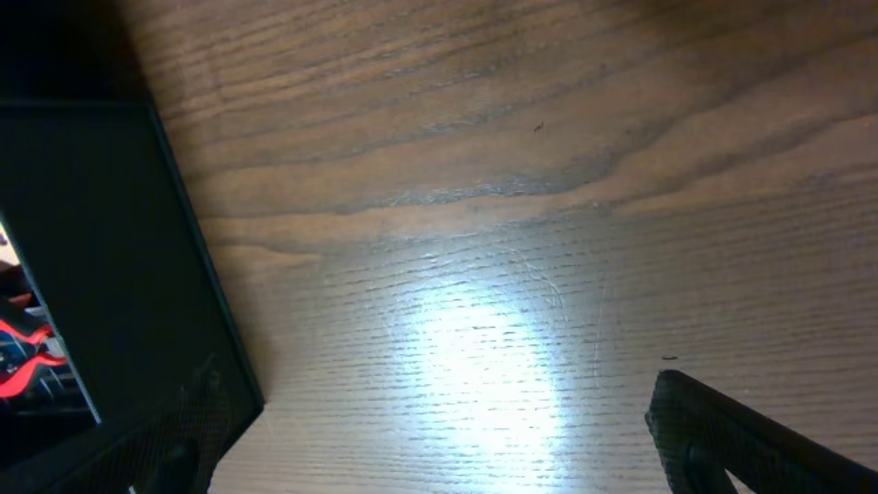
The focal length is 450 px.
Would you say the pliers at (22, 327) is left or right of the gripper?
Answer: Looks like left.
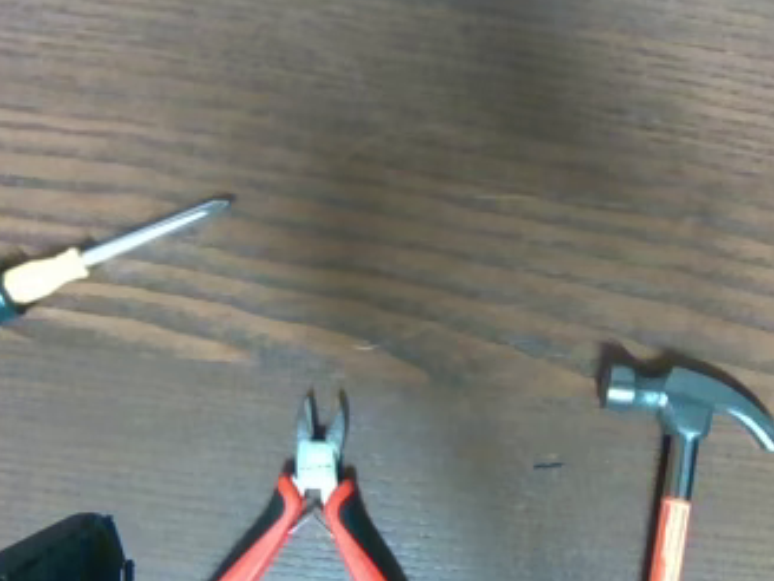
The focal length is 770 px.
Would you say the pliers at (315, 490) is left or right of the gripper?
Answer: Looks like left.
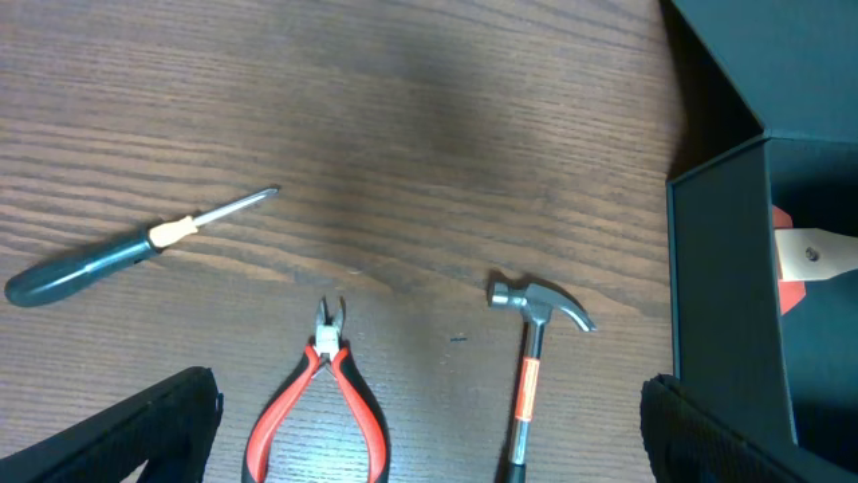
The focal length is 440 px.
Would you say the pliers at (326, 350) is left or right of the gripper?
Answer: Looks like left.
